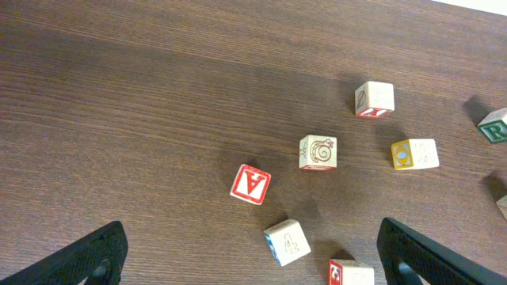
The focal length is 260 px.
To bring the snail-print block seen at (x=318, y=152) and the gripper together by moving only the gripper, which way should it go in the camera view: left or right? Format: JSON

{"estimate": "right"}

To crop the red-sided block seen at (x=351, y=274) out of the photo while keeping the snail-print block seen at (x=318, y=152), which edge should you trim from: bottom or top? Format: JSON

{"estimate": "bottom"}

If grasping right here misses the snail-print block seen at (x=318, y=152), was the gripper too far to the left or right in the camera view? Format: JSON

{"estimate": "left"}

